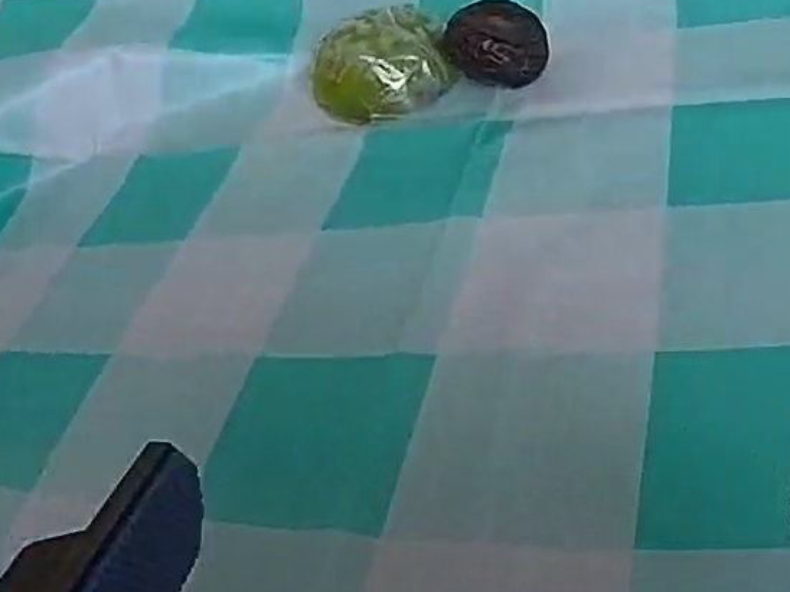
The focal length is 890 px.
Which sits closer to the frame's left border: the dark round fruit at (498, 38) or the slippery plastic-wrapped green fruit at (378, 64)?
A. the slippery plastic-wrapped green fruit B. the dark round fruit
A
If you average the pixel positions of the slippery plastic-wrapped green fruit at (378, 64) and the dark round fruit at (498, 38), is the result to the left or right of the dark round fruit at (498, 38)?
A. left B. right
A
